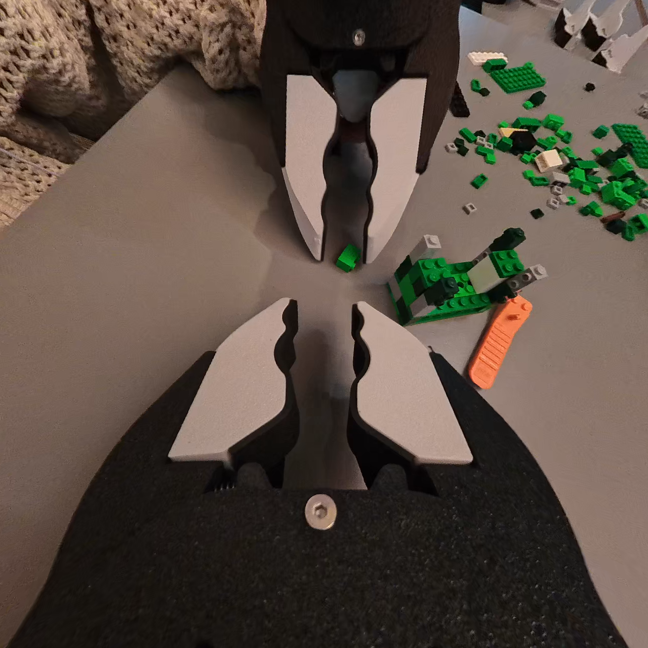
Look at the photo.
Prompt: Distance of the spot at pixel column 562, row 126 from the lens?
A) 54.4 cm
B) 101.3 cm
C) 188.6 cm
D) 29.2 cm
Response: D

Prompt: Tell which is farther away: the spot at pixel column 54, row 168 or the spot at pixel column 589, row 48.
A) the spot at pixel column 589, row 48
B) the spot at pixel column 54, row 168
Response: A

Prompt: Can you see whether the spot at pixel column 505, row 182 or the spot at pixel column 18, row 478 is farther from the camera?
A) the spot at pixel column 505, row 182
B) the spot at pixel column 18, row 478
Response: A

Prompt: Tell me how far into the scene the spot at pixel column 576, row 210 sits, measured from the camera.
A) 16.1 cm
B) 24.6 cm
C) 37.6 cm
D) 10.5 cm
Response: B

